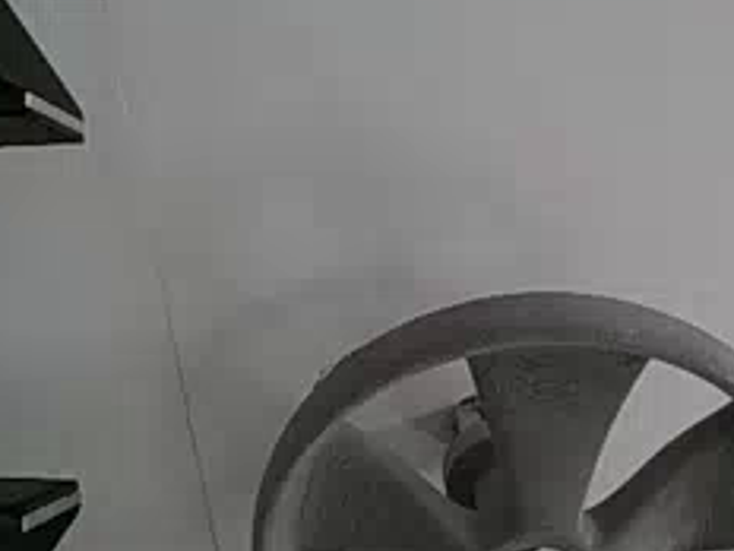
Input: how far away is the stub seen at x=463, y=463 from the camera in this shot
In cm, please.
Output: ~41.7 centimeters.
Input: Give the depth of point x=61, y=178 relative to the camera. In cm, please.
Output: ~42.0 centimeters.
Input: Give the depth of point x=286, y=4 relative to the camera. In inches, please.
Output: ~15.8 inches.
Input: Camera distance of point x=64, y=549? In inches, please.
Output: ~19.1 inches.
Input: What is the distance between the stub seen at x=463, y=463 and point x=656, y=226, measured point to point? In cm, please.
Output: ~19.7 centimeters.
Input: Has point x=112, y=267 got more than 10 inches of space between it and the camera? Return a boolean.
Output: True
